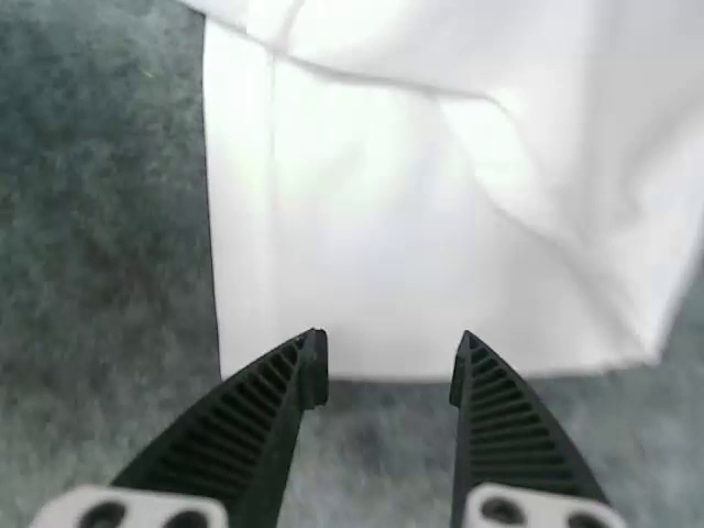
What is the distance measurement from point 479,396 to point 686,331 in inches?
3.46

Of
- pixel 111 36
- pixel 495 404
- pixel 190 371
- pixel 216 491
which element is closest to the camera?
pixel 216 491

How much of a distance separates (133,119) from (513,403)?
0.111m

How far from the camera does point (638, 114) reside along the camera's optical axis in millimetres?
135

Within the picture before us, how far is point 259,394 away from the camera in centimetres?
10.3

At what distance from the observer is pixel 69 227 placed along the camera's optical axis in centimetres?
12.9

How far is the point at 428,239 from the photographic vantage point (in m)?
0.137

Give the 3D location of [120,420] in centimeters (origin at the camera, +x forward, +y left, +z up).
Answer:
(14.2, 6.9, -4.4)

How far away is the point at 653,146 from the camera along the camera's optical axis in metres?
0.137

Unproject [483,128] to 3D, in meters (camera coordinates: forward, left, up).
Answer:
(0.132, -0.032, 0.036)

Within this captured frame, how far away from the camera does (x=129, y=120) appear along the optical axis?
0.124m

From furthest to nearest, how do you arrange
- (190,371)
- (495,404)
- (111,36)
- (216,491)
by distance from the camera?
(190,371), (111,36), (495,404), (216,491)

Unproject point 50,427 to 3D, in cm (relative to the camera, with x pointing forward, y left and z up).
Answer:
(14.1, 8.9, -4.6)

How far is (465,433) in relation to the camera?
0.093m

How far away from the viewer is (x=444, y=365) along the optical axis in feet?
0.479

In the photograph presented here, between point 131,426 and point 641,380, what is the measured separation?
0.152m

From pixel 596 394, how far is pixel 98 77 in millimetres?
164

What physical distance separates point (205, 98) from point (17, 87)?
45 millimetres

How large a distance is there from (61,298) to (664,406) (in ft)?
0.589

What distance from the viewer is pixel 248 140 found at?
5.04 inches

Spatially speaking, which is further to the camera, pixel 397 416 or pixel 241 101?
pixel 397 416

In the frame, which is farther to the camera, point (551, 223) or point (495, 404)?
point (551, 223)

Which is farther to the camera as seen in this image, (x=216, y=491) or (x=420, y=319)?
(x=420, y=319)
